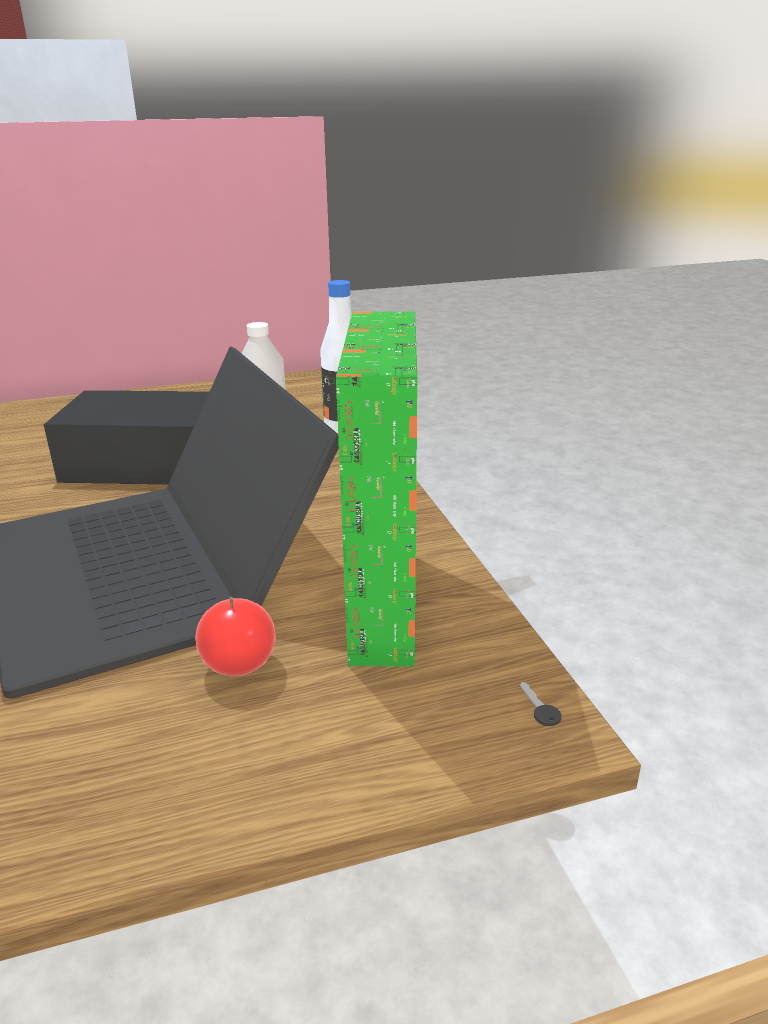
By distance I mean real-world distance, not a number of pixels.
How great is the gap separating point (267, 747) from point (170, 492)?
46.4 centimetres

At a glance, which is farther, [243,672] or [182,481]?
[182,481]

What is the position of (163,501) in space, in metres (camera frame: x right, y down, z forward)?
(-0.275, -0.013, 0.972)

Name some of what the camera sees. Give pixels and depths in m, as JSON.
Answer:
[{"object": "key", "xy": [541, 709], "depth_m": 0.650}]

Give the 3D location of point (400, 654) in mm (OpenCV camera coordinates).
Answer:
(15, 128, 698)

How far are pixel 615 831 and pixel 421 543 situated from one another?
32.12 inches

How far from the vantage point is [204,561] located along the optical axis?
0.84 meters

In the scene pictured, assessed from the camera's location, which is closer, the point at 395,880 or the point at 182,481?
the point at 182,481

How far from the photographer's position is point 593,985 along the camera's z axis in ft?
3.78

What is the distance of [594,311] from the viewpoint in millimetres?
4681

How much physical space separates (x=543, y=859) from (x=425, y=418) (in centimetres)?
207.6

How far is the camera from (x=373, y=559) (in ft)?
2.14

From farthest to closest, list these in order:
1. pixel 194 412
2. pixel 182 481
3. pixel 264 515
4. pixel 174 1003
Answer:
pixel 174 1003 → pixel 194 412 → pixel 182 481 → pixel 264 515

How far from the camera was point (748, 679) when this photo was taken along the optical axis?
174.6 centimetres

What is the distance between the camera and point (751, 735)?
1594 millimetres

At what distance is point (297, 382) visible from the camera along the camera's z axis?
1.41m

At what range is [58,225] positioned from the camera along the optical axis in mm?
1236

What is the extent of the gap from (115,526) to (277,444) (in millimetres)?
254
